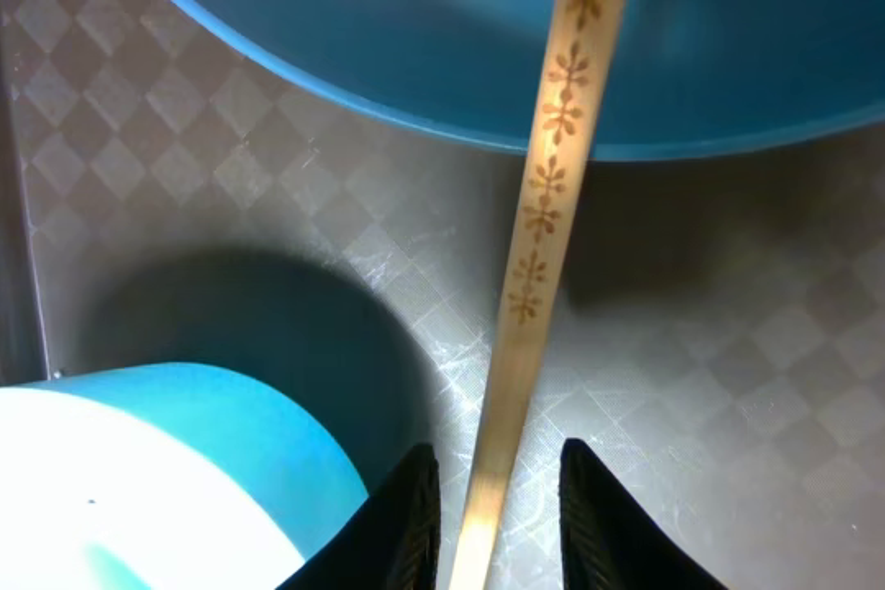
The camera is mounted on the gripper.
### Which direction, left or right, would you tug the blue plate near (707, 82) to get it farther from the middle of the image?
Right

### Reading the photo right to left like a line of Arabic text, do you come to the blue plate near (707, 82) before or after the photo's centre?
Before

